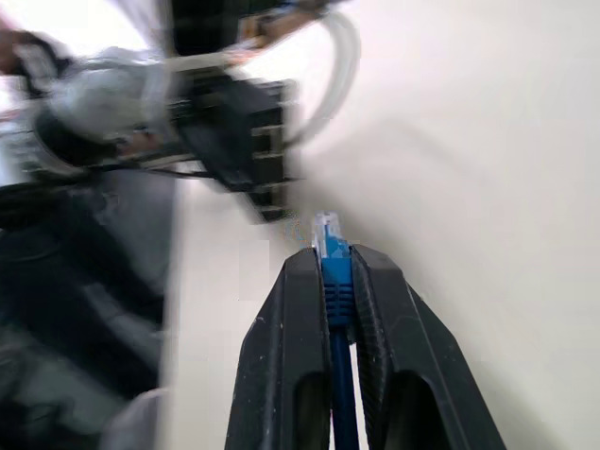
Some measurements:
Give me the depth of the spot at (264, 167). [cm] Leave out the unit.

16.0

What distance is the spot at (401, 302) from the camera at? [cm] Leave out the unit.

7.0

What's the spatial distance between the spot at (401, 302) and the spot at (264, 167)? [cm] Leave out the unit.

10.4

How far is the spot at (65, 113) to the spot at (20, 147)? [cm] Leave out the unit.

5.0

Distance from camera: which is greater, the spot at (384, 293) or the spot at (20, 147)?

spot at (20, 147)

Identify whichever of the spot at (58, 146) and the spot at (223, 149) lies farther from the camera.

spot at (58, 146)

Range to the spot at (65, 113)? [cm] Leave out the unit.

27.5

